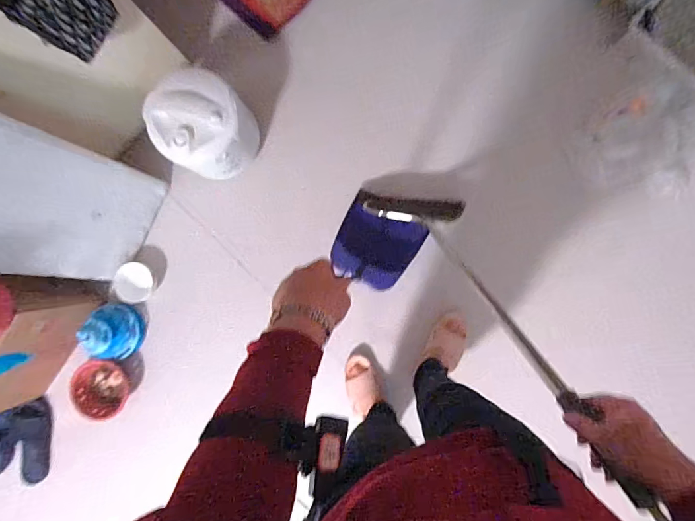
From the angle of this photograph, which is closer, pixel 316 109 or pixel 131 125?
pixel 131 125

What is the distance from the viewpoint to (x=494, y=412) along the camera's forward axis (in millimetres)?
719

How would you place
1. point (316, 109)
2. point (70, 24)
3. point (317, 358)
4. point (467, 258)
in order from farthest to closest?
point (467, 258) → point (316, 109) → point (70, 24) → point (317, 358)

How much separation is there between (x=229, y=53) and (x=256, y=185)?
0.489 m

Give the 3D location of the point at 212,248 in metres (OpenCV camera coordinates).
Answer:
(-0.473, -0.040, 1.373)

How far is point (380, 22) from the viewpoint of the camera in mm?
1256

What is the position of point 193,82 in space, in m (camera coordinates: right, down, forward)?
(-0.395, -0.458, 1.010)

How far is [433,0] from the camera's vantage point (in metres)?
1.223

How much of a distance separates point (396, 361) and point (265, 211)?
68.2 cm

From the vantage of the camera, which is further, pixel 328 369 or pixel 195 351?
pixel 195 351

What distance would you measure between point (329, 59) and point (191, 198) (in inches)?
25.44

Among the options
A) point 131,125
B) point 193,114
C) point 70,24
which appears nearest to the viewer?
point 70,24

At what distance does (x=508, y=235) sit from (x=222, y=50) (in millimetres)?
1218

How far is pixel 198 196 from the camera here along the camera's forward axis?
131.8cm

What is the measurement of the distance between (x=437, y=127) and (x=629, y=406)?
3.674 feet

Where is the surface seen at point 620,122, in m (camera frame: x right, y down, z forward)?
(0.757, -0.382, 1.087)

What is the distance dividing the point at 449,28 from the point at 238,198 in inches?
34.64

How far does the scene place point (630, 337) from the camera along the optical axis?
132.3cm

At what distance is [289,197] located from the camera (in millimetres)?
1414

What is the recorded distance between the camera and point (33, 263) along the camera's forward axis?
107.3 cm

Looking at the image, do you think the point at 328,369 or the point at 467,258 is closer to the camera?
the point at 328,369

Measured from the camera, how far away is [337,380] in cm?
121.3

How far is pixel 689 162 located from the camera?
51.28 inches
